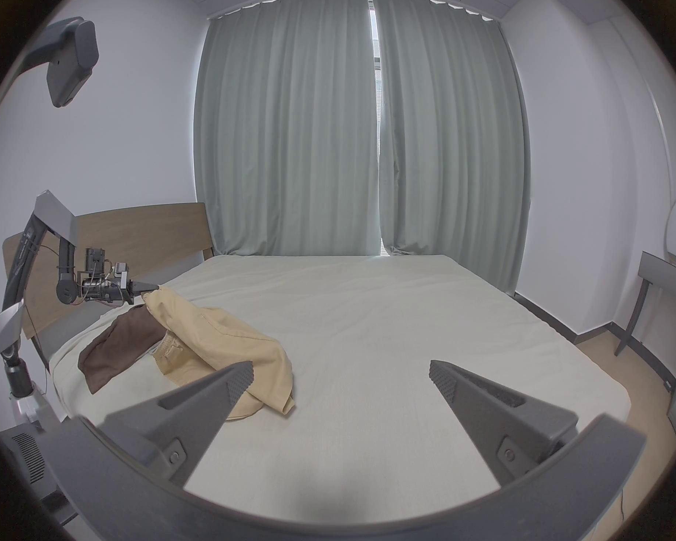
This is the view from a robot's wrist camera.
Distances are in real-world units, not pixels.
- How far apart, point to point, are the spot at pixel 431,162 and the spot at pixel 183,192? A rough figure will do. Don't use digits.
- One hundred ninety-two centimetres.
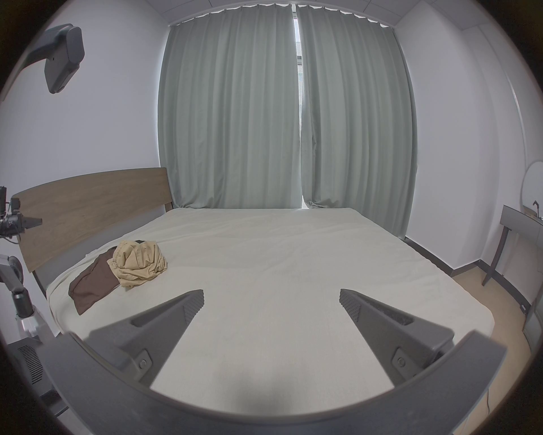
- How far apart, point to point, are the spot at pixel 182,190 and the spot at pixel 337,283? A rough figure will do. Don't use digits.
- One hundred sixty-three centimetres.
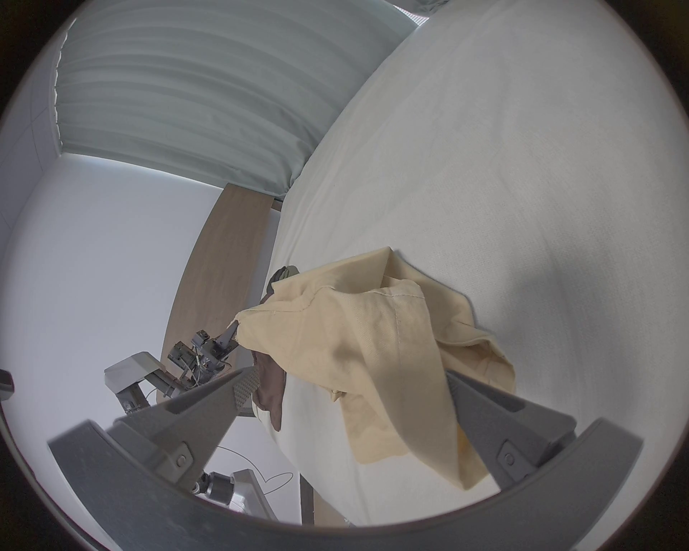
- How far apart, point to point, are the spot at pixel 247,286 and the spot at pixel 250,297? A rough figure will do. Don't use digits.
- Seven centimetres.
